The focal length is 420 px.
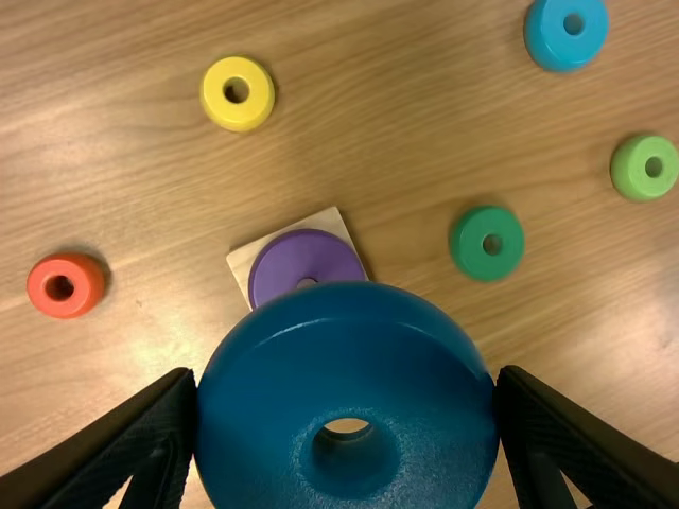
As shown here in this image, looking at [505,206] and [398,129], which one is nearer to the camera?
[398,129]

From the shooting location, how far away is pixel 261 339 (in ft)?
0.254

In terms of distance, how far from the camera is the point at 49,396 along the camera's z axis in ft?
0.935

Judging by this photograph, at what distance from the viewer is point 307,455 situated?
0.271 ft

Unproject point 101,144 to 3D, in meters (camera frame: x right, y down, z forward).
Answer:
(-0.162, -0.073, 0.276)

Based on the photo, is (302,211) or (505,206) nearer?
(302,211)

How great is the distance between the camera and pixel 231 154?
29.2 cm

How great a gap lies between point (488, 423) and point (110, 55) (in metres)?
0.311

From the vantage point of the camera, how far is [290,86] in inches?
11.59

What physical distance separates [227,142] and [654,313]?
389 millimetres

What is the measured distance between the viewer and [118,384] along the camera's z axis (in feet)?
0.959

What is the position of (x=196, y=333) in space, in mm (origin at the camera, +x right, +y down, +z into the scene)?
(-105, 58, 299)

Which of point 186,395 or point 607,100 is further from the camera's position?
point 607,100

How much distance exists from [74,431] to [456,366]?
316 mm

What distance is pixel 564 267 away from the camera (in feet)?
1.136

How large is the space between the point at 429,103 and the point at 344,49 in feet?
0.243

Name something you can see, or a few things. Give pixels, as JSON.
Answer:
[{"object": "dark blue ring", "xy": [340, 360]}]

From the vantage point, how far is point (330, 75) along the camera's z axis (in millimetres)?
298
